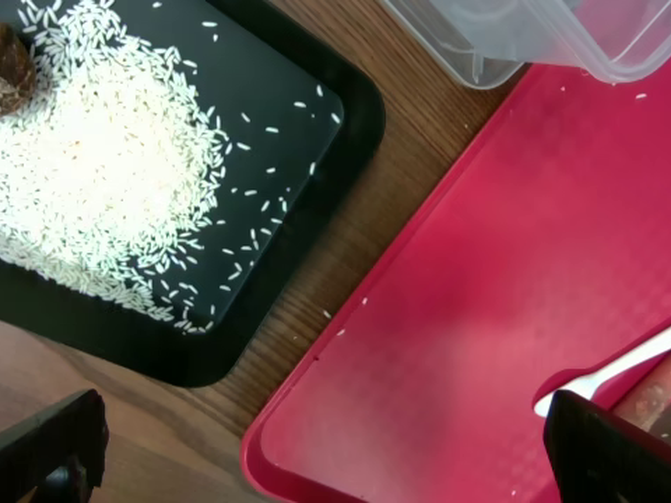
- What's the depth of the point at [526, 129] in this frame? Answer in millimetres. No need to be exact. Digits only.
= 275
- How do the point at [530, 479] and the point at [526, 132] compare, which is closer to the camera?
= point at [526, 132]
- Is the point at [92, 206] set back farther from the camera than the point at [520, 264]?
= no
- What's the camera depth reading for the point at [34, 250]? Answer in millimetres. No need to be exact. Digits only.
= 236
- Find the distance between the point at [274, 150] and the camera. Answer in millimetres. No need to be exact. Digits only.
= 247
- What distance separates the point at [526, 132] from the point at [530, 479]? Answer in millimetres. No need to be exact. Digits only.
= 306
